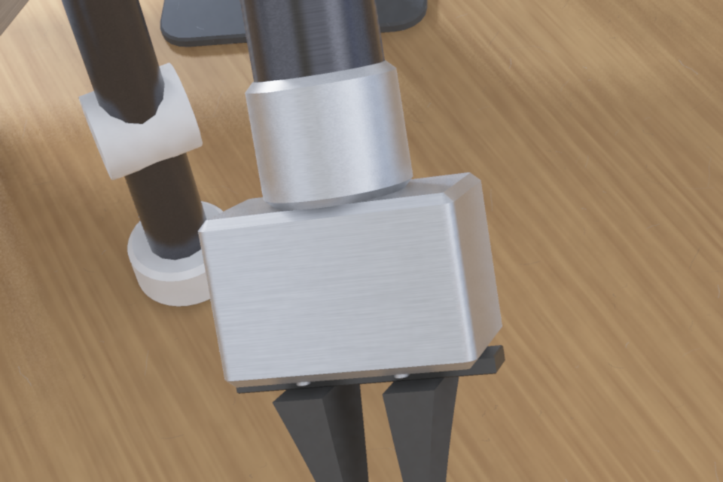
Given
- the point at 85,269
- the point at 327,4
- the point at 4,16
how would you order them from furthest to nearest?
the point at 85,269 > the point at 4,16 > the point at 327,4

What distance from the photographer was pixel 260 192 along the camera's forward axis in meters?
1.092

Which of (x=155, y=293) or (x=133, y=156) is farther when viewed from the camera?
(x=155, y=293)

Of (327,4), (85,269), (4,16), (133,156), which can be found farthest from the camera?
(85,269)

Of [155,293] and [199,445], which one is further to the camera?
[155,293]

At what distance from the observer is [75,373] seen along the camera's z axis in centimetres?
100.3

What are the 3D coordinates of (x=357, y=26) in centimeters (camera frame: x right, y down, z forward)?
(-0.1, -6.8, 47.0)

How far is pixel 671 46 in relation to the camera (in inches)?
44.82

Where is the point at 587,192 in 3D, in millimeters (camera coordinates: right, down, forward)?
(160, -34, 1052)

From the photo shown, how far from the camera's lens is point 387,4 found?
119.7 centimetres

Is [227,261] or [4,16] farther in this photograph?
[4,16]

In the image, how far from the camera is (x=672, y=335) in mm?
961

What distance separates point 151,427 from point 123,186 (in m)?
0.224

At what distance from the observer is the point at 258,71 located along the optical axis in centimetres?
47.8

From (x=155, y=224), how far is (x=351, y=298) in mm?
528

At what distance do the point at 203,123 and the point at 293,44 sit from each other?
0.690m

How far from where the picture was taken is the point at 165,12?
1.227 metres

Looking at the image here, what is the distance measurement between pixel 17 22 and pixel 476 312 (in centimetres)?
87.4

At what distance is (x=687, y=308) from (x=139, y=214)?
367 millimetres

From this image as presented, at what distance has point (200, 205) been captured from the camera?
1.003 metres

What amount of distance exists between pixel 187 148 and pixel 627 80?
14.35 inches

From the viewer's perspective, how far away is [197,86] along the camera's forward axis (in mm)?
1176

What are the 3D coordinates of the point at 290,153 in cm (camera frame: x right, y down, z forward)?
(-2.3, -2.8, 47.1)
